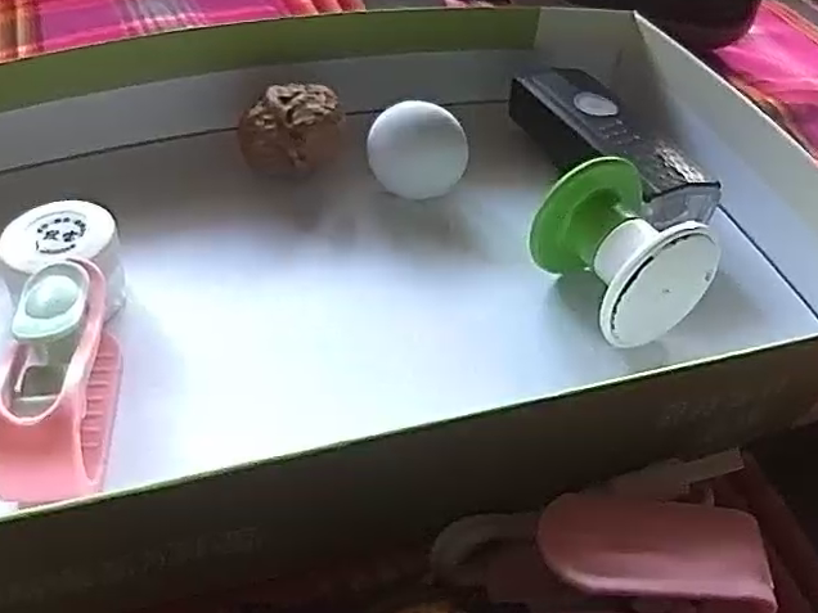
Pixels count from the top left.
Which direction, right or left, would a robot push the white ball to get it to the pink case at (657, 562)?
Right

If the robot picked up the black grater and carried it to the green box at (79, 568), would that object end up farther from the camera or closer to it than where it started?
Closer

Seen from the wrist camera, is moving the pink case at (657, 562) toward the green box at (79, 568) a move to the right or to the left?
Left

